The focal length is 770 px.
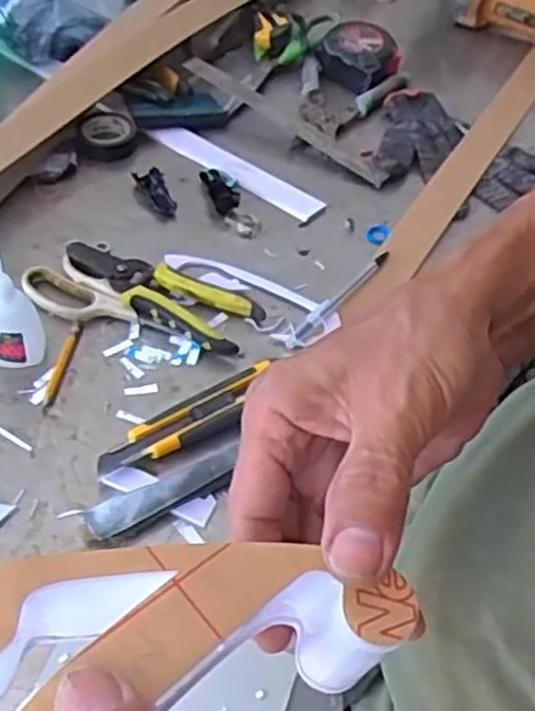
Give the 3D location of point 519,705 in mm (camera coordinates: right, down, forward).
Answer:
(83, 115, 253)

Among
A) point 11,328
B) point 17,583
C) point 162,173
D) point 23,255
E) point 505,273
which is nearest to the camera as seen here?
point 17,583

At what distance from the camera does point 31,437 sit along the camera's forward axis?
0.540m

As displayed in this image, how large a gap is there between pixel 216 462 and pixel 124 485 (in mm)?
65

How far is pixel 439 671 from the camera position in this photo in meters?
0.282

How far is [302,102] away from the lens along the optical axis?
84.8 cm

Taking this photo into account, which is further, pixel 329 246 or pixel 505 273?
pixel 329 246

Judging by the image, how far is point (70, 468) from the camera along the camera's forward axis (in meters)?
0.526

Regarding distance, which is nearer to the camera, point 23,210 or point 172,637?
point 172,637

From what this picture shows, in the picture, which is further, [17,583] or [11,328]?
[11,328]

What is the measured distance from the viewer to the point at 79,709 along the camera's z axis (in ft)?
0.596

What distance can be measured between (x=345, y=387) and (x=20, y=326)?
355 millimetres

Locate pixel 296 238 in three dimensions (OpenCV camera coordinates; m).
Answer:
(0.026, -0.108, 0.714)

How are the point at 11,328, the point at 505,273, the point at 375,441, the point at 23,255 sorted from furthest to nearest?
the point at 23,255, the point at 11,328, the point at 505,273, the point at 375,441

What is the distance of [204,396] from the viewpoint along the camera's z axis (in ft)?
1.827

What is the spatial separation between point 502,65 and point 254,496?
0.856m

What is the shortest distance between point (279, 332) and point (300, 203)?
169 mm

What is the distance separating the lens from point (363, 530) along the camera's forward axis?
231 millimetres

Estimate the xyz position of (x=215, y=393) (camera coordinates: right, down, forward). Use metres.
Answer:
(-0.038, 0.028, 0.558)

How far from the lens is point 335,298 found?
64.6 cm

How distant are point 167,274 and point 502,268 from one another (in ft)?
1.252

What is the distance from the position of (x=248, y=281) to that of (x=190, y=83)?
0.289 m

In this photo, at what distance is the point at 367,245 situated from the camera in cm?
71.4
